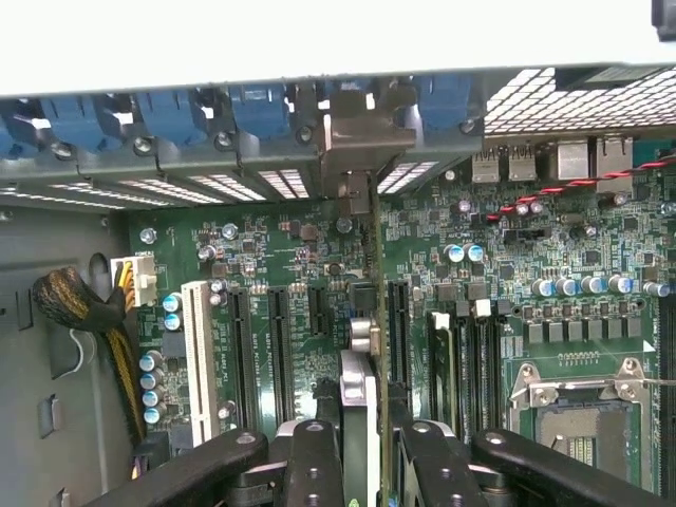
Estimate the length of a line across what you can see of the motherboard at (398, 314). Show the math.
Actual size: about 26.5 cm
Opposite edges: (160, 299), (662, 331)
Apparent size = sqrt((662 - 160)^2 + (331 - 299)^2) = 503 px
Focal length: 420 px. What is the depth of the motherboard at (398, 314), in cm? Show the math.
Depth = focal length * actual size / apparent size = 420 * 26.5 / 503 = 22.1 cm
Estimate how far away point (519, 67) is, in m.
0.06
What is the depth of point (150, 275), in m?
0.20
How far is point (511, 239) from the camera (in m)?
0.21
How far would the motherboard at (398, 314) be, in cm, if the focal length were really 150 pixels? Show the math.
Depth = focal length * actual size / apparent size = 150 * 26.5 / 503 = 7.9 cm
